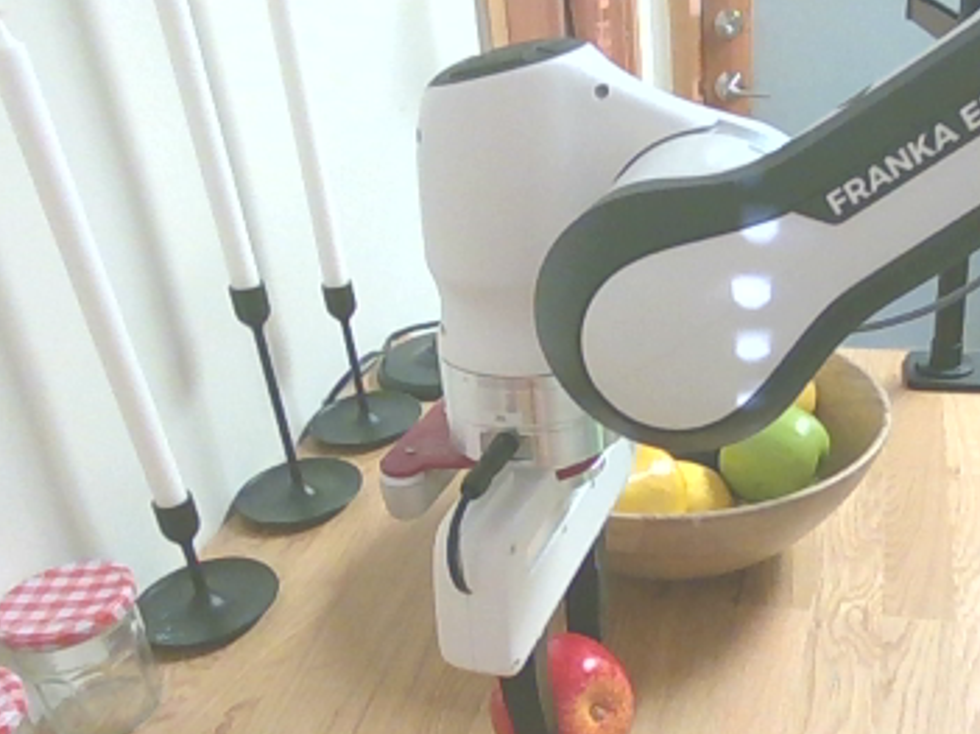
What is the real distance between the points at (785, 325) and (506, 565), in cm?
17.2
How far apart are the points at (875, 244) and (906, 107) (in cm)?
4.2
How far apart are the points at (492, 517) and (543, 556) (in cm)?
4.8
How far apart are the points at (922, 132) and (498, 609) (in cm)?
25.7
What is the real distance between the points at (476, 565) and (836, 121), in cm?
23.3
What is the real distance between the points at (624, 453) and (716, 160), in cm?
24.7
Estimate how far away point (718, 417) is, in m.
0.380
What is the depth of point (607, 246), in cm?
36.7
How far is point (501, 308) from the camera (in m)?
0.469
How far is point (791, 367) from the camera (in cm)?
37.2
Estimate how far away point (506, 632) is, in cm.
47.7
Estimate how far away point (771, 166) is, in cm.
35.5
